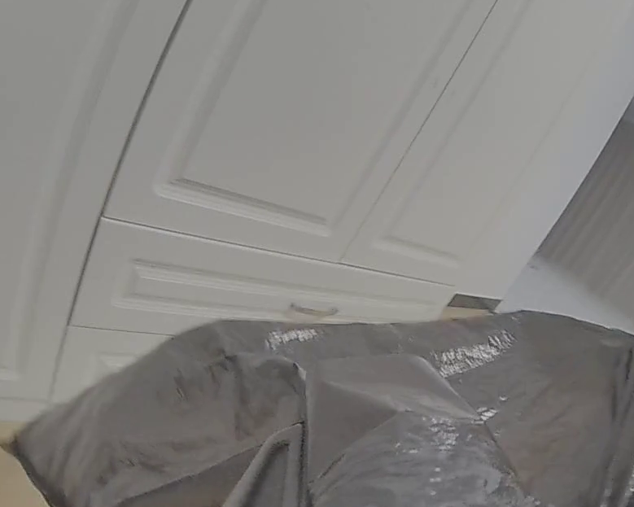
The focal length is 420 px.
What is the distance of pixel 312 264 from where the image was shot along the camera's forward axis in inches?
27.74

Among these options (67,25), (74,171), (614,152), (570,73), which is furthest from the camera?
(614,152)

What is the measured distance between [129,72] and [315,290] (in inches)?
18.73

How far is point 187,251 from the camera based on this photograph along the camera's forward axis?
0.569 m

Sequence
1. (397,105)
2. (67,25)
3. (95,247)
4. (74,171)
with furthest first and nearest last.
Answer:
(397,105) → (95,247) → (74,171) → (67,25)

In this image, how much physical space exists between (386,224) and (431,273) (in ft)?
0.765

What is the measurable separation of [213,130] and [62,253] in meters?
0.245

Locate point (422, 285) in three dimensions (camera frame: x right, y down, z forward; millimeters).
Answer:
(232, 71, 912)

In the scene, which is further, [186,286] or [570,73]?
[570,73]

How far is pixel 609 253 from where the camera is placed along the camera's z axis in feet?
15.396

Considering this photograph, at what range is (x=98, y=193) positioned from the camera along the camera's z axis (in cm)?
45.6

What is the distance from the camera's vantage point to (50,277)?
48.7cm

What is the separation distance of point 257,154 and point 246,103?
7.2 centimetres

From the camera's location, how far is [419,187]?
71.8 centimetres

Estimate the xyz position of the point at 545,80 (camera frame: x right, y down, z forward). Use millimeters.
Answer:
(445, -329, 714)

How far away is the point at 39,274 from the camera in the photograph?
0.477m

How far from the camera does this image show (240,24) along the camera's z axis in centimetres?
41.7

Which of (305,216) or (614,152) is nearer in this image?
(305,216)

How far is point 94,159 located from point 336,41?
32.2 cm

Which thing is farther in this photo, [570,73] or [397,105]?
[570,73]

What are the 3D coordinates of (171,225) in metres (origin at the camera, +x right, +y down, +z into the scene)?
(-0.190, -0.035, 0.531)

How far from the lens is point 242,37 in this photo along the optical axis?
428mm

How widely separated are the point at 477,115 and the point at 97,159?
1.964ft
